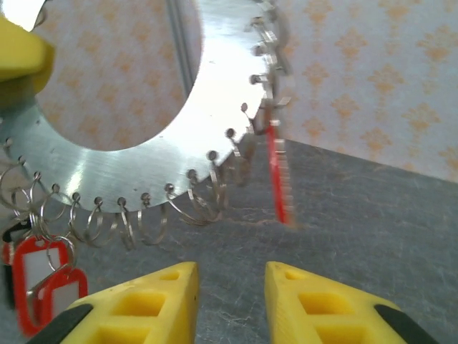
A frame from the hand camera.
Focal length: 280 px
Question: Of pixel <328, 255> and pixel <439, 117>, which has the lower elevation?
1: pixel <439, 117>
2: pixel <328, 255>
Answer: 2

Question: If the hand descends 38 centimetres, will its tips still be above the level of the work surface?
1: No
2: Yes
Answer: 1

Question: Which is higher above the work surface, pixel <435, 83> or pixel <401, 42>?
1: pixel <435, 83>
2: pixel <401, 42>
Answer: 2

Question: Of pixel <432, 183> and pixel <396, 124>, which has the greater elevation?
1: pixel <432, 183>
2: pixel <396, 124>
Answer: 2

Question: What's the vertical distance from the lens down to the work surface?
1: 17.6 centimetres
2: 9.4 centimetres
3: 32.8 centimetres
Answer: 3

